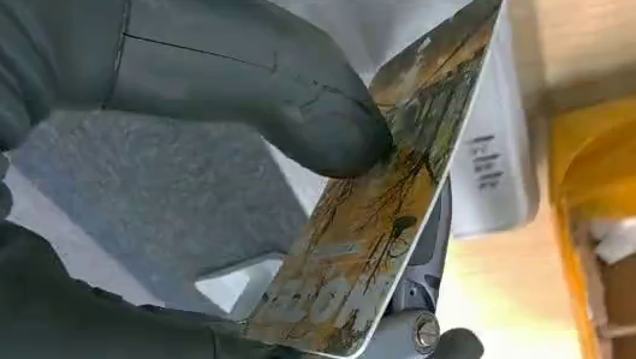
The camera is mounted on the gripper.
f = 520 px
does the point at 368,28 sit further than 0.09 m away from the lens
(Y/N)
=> Y
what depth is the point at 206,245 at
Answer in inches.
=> ~58.4 in
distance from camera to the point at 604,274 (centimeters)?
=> ~15.1 cm
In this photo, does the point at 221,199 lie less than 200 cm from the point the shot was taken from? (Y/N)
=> Y
